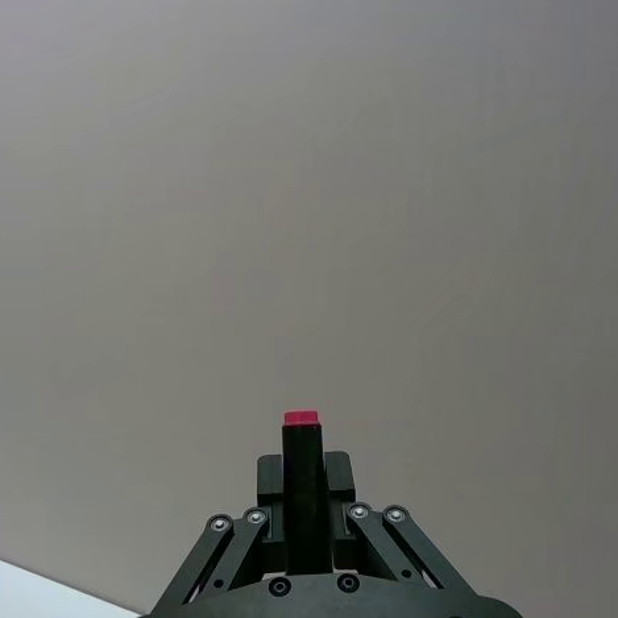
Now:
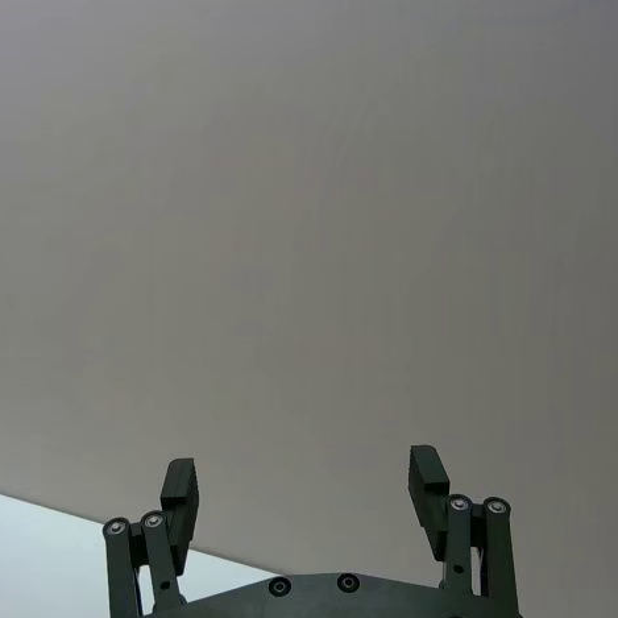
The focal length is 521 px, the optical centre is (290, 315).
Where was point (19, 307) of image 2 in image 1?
[27, 382]
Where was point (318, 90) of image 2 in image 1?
[324, 199]
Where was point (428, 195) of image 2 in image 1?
[431, 309]
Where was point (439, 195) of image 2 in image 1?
[441, 309]
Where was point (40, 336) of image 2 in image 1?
[47, 411]
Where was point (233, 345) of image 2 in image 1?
[236, 436]
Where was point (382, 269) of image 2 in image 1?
[384, 376]
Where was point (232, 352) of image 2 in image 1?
[234, 443]
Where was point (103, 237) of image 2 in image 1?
[111, 321]
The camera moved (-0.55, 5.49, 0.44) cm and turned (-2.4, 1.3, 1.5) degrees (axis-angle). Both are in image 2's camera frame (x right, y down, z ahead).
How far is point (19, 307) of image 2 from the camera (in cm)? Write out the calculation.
Same point in image 1: (27, 382)
Lens distortion: small
With the camera's turn undone = (27, 382) rotated by (2.4, -1.3, -1.5) degrees = (15, 368)
Parallax in y = 368 - 307 = 61 px
Pixels from centre = 368 - 315 = 53 px
Depth = (focal length * move down - pixels from centre * move ahead) / parallax = (521 * 5.49 - 53 * 0.44) / 61 = (2860.29 - 23.32) / 61 = 2836.97 / 61 = 46.5 cm
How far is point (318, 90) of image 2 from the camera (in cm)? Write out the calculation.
Same point in image 1: (324, 199)
Lens distortion: small
With the camera's turn undone = (324, 199) rotated by (2.4, -1.3, -1.5) degrees = (309, 175)
Parallax in y = 175 - 90 = 85 px
Pixels from centre = 175 - 315 = -140 px
Depth = (focal length * move down - pixels from centre * move ahead) / parallax = (521 * 5.49 - (-140) * 0.44) / 85 = (2860.29 - (-61.6)) / 85 = 2921.89 / 85 = 34.4 cm
